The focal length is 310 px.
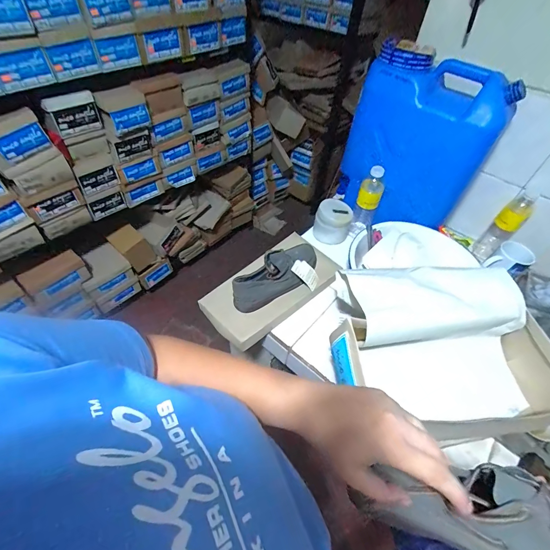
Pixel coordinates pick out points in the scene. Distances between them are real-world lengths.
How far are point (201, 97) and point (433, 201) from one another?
94.2cm

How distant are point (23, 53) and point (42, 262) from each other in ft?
2.18

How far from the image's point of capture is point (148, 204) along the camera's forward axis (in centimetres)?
136.3

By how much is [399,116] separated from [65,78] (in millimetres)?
874

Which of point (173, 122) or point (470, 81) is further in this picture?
point (173, 122)

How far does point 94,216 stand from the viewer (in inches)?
43.92

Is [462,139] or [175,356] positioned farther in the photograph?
[462,139]

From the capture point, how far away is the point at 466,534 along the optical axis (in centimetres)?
25.3

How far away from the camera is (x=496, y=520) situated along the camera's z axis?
23.3 cm

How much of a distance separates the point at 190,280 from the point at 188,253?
0.715ft

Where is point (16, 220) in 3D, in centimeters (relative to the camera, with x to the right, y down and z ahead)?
(-80.1, -16.8, 94.9)

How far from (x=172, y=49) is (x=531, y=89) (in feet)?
3.37

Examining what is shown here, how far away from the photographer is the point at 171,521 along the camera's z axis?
0.16 metres

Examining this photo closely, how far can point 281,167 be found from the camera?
1.99m

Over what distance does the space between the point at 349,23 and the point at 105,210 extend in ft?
4.78

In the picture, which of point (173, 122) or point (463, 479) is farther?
point (173, 122)

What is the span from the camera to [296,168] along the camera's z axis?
80.57 inches

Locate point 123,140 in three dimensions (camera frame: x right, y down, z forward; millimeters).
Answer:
(-512, -454, 1031)

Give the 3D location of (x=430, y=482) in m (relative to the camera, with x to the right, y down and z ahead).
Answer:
(0.116, 0.154, 0.228)

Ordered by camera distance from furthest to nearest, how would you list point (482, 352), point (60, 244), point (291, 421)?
point (60, 244), point (482, 352), point (291, 421)

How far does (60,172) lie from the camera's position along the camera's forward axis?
93.2 cm

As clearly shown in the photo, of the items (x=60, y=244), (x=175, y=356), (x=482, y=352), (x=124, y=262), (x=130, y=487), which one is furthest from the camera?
(x=124, y=262)

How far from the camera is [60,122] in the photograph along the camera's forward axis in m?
0.88
